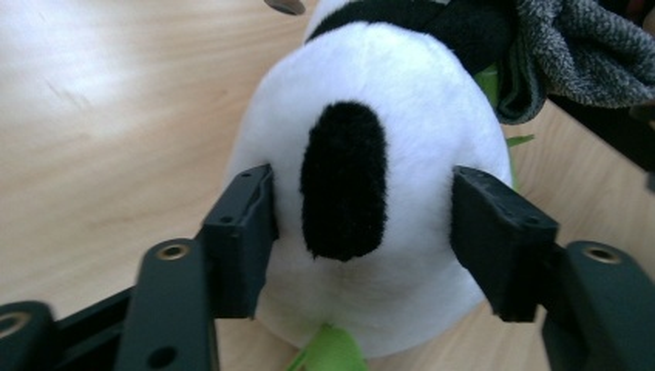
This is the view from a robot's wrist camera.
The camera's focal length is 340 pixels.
Identify the one closer to the camera: the spot at pixel column 488, row 228 or the spot at pixel column 241, row 323.
A. the spot at pixel column 241, row 323
B. the spot at pixel column 488, row 228
Answer: B.
Camera distance of the spot at pixel column 203, row 274?
A. 2.5 inches
B. 1.2 inches
Answer: A.
How far from the camera would you say the spot at pixel column 587, row 146 is?
A. 9.9 inches
B. 46.6 inches
C. 16.5 inches
D. 27.8 inches
Answer: C.
